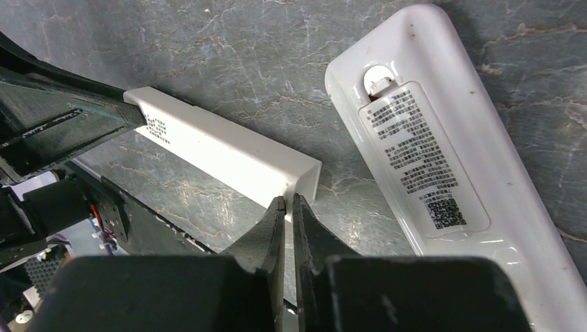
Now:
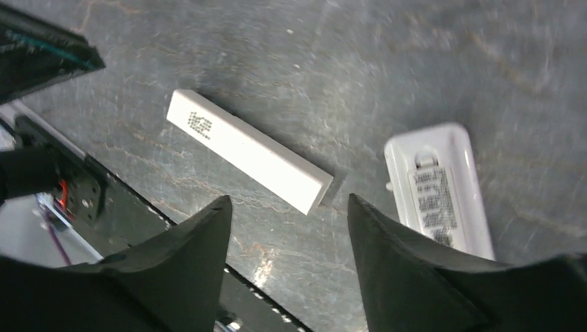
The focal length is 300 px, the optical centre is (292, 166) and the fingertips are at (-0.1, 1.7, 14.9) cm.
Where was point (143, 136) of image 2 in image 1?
[126, 147]
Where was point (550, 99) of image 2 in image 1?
out of view
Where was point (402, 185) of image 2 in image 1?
[361, 135]
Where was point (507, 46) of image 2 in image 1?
out of view
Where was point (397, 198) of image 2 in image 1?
[362, 155]
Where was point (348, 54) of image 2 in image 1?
out of view
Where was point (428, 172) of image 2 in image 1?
[386, 103]
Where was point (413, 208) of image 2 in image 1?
[384, 168]
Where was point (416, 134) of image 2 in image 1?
[355, 46]
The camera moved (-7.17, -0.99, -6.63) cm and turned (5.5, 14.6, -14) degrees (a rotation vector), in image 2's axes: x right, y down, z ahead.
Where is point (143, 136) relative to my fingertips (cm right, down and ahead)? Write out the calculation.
Match in image 1: (126, 147)
Lens distortion: small
Corrected for the turn = (126, 147) rotated by (-5.5, -14.6, 14) degrees = (18, 117)
Shift in x = 18 − 143 = -125 px
Pixels from centre = 18 − 292 = -274 px
Depth = (focal length × move right − pixels from centre × move ahead) / shift = (300 × (-7.17) − (-274) × (-6.63)) / (-125) = (-2151 − 1816.62) / (-125) = -3967.62 / (-125) = 31.7 cm
Right of the camera = (x − centre x) × depth / focal length = (143 − 292) × 31.7 / 300 = -15.7 cm
Down from the camera = (y − centre y) × depth / focal length = (136 − 166) × 31.7 / 300 = -3.2 cm
From the fingertips = (right, down, depth) − fingertips = (-15.7, -3.2, 31.7) − (-0.1, 1.7, 14.9) = (-15.6, -4.9, 16.8) cm
Between the fingers? no
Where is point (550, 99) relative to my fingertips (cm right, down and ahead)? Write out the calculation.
Match in image 1: out of view, so can't triangulate
Depth ≈ 16.3 cm
Right of the camera ≈ 14.2 cm
Down from the camera ≈ -3.7 cm
From the fingertips = (right, down, depth) − fingertips = (14.2, -3.7, 16.3) − (-0.1, 1.7, 14.9) = (14.3, -5.4, 1.4) cm
Between the fingers? no
